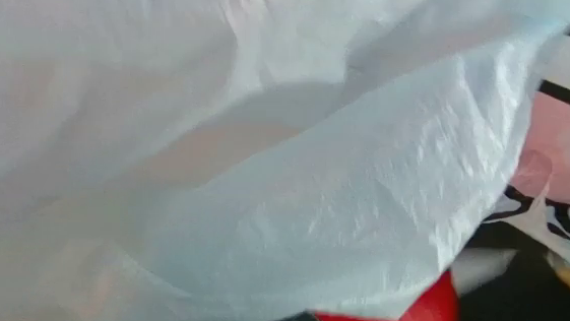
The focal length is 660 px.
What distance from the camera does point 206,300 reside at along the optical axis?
0.093m

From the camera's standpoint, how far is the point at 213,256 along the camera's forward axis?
0.093 metres

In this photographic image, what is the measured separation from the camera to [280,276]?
95 millimetres

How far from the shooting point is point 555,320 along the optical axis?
0.276 meters

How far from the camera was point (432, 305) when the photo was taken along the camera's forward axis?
277mm

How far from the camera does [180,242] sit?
0.308 feet

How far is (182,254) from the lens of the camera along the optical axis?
94 mm

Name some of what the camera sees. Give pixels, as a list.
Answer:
- thin translucent pale-blue plastic bag (119,105)

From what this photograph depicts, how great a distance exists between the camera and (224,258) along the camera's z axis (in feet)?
0.306
